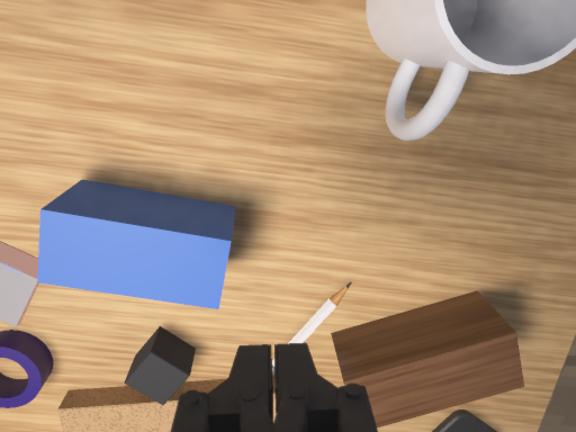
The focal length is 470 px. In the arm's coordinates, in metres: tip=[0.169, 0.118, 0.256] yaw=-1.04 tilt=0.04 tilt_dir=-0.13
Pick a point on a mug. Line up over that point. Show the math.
Mug: pixel (480, 29)
Spot straight below the gripper: (265, 209)
Gap right in the image ≈ 0.119 m
Gap up in the image ≈ 0.103 m
Image right, in the arm's axes = (cos(yaw), sin(yaw)) = (cos(-1.04), sin(-1.04)) = (0.506, -0.862)
Image up, in the arm's axes = (-sin(yaw), cos(yaw)) = (0.862, 0.506)
Move = gap right · image right + gap up · image up = 0.119 · (0.506, -0.862) + 0.103 · (0.862, 0.506) = (0.149, -0.050) m
Target = tip + move = (0.169, 0.118) + (0.149, -0.050) = (0.318, 0.068) m
Distance to move = √(0.149² + (-0.050)²) = 0.157 m
Already lined up (within 0.02 m)? 0.157 ≥ 0.02, so no
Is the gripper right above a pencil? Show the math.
Pencil: pixel (317, 318)
Spot straight below the gripper: (265, 209)
Gap right in the image ≈ 0.032 m
Gap up in the image ≈ -0.077 m
Image right, in the arm's axes = (cos(yaw), sin(yaw)) = (cos(-1.04), sin(-1.04)) = (0.506, -0.862)
Image up, in the arm's axes = (-sin(yaw), cos(yaw)) = (0.862, 0.506)
Move = gap right · image right + gap up · image up = 0.032 · (0.506, -0.862) + (-0.077) · (0.862, 0.506) = (-0.050, -0.067) m
Target = tip + move = (0.169, 0.118) + (-0.050, -0.067) = (0.119, 0.051) m
Distance to move = √((-0.050)² + (-0.067)²) = 0.084 m
Lined up (within 0.02 m)? 0.084 ≥ 0.02, so no
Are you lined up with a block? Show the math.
Block: pixel (135, 243)
Spot straight below the gripper: (265, 209)
Gap right in the image ≈ -0.067 m
Gap up in the image ≈ 0.003 m
Image right, in the arm's axes = (cos(yaw), sin(yaw)) = (cos(-1.04), sin(-1.04)) = (0.506, -0.862)
Image up, in the arm's axes = (-sin(yaw), cos(yaw)) = (0.862, 0.506)
Move = gap right · image right + gap up · image up = -0.067 · (0.506, -0.862) + 0.003 · (0.862, 0.506) = (-0.031, 0.059) m
Target = tip + move = (0.169, 0.118) + (-0.031, 0.059) = (0.138, 0.177) m
Distance to move = √((-0.031)² + 0.059²) = 0.067 m
Lined up (within 0.02 m)? 0.067 ≥ 0.02, so no
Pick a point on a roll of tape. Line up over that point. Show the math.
Roll of tape: pixel (33, 362)
Spot straight below the gripper: (265, 209)
Gap right in the image ≈ -0.153 m
Gap up in the image ≈ -0.092 m
Image right, in the arm's axes = (cos(yaw), sin(yaw)) = (cos(-1.04), sin(-1.04)) = (0.506, -0.862)
Image up, in the arm's axes = (-sin(yaw), cos(yaw)) = (0.862, 0.506)
Move = gap right · image right + gap up · image up = -0.153 · (0.506, -0.862) + (-0.092) · (0.862, 0.506) = (-0.157, 0.085) m
Target = tip + move = (0.169, 0.118) + (-0.157, 0.085) = (0.012, 0.203) m
Distance to move = √((-0.157)² + 0.085²) = 0.179 m
Already lined up (within 0.02 m)? 0.179 ≥ 0.02, so no
